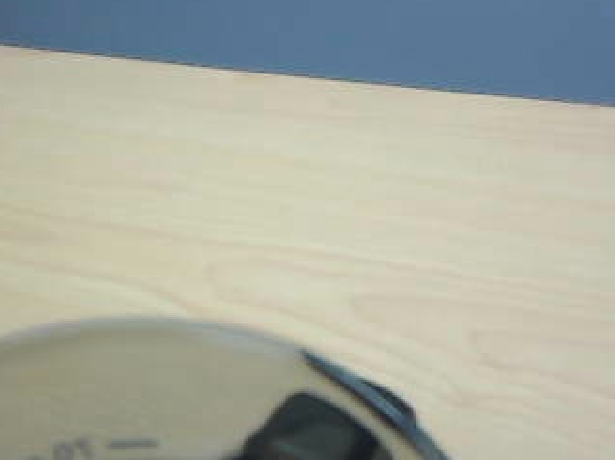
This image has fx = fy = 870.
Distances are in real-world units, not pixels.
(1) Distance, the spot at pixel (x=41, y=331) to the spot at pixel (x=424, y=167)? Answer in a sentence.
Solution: It comes to 8.1 in.
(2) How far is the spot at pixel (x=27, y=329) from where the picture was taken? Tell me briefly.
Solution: Looks like 13.9 in.
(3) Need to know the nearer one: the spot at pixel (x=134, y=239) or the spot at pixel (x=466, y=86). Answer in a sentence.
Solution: The spot at pixel (x=134, y=239) is nearer.
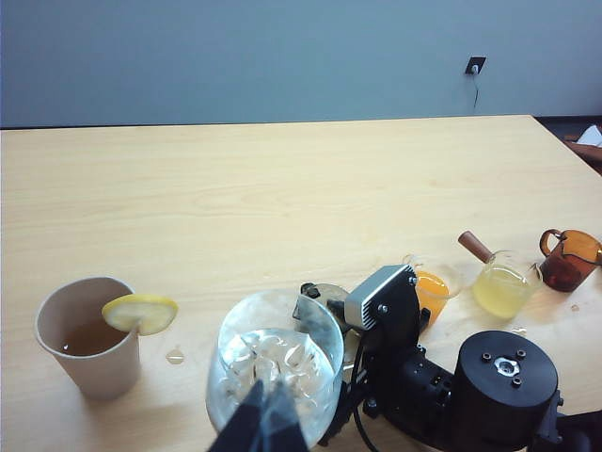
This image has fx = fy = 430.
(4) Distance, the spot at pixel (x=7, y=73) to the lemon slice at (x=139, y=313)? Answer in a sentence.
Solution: It comes to 69.2 in.
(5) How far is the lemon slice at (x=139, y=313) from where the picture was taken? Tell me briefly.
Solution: Looks like 12.9 in.
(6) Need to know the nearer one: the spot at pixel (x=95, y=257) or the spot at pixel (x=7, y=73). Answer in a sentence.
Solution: The spot at pixel (x=95, y=257) is nearer.
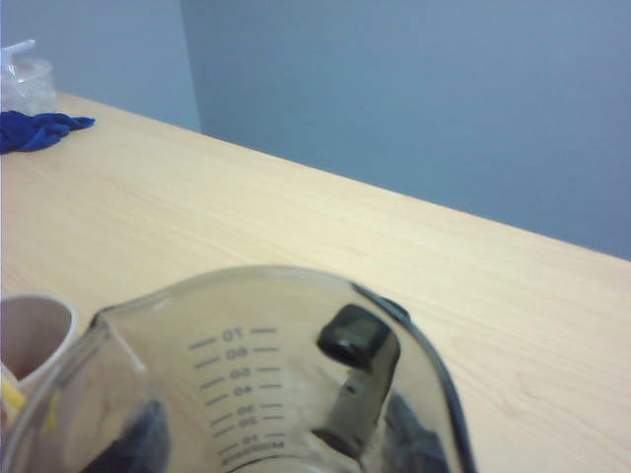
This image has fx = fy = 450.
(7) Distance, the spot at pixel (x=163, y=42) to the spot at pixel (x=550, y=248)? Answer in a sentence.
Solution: It comes to 84.1 in.
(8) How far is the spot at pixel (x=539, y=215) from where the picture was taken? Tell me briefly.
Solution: Looks like 64.0 in.
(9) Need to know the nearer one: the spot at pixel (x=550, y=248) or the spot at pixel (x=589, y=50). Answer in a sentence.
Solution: The spot at pixel (x=550, y=248) is nearer.
